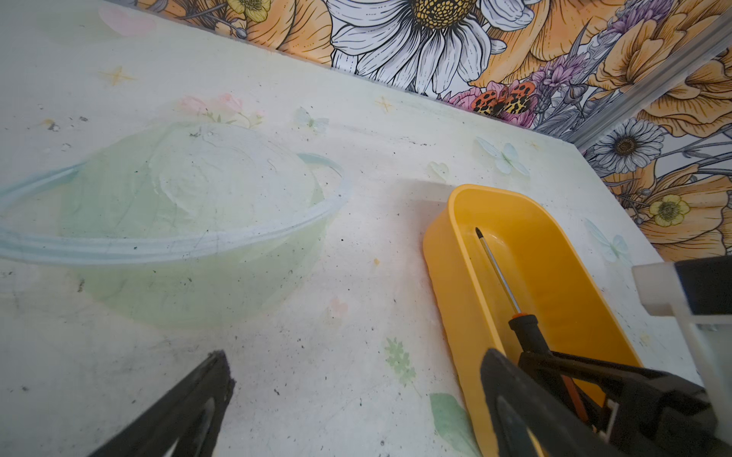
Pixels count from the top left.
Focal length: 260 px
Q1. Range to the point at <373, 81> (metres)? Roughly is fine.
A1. 0.48 m

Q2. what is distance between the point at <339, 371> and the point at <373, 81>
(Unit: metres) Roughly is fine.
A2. 0.46 m

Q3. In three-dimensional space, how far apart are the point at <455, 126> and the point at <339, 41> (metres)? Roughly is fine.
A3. 0.24 m

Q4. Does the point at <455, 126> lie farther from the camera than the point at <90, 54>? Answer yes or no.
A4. yes

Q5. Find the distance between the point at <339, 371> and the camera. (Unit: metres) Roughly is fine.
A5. 0.20 m

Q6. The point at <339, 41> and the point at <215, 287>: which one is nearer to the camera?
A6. the point at <215, 287>

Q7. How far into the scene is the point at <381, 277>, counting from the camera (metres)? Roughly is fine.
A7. 0.25 m

